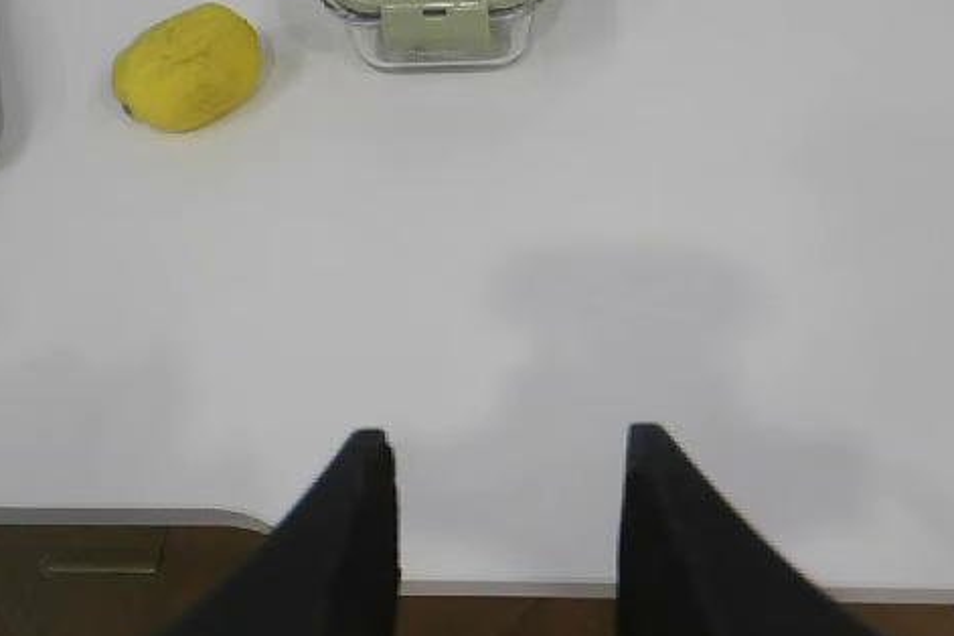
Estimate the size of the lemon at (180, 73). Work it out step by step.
Actual span ≈ 6.7 cm
Endpoints: (124, 106), (256, 31)
Span in the image = √((256 − 124)² + (106 − 31)²) = 152 px
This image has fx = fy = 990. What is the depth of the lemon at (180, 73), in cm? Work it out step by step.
Distance from the camera = focal length × actual span ÷ span in the image = 990 × 6.7 ÷ 152 = 43.6 cm
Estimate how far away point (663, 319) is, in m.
0.394
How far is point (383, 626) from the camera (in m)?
0.107
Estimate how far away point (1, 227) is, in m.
0.425
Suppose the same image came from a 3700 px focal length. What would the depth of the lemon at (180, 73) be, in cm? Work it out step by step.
Distance from the camera = focal length × actual span ÷ span in the image = 3700 × 6.7 ÷ 152 = 163.1 cm
